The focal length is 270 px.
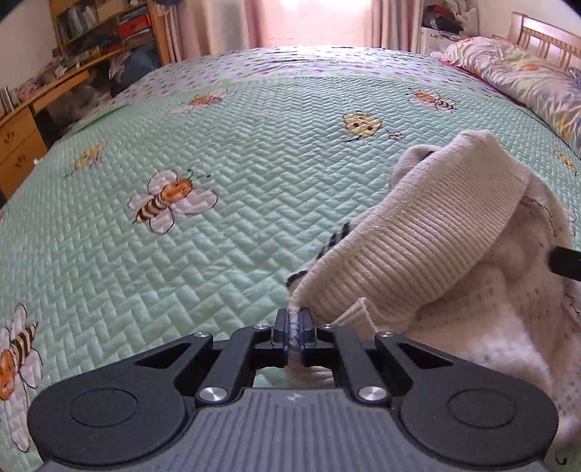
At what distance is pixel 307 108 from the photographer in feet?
1.64

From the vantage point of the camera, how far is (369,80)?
632mm

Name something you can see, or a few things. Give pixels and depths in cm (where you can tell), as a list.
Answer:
- green quilted bedspread (217, 254): 25.7 cm
- black bar (564, 261)
- cream sweater (429, 254): 15.4 cm

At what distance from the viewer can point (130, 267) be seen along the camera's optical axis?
25.2cm

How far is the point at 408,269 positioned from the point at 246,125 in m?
0.41

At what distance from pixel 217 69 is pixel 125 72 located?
53.04 inches

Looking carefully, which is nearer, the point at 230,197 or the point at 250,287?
the point at 250,287

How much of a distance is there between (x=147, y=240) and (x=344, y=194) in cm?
23.4

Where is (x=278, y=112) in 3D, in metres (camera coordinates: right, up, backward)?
(-0.031, 0.273, -0.489)

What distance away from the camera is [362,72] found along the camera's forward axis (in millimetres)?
732

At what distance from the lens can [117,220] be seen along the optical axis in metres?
0.30

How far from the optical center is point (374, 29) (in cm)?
162.5

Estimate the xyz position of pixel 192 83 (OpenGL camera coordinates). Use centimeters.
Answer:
(-35.8, 58.9, -77.9)

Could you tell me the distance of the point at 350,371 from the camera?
0.226 feet

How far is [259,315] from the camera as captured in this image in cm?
21.3

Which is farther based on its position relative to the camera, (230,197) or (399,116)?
(399,116)

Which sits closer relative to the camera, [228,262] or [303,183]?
[228,262]
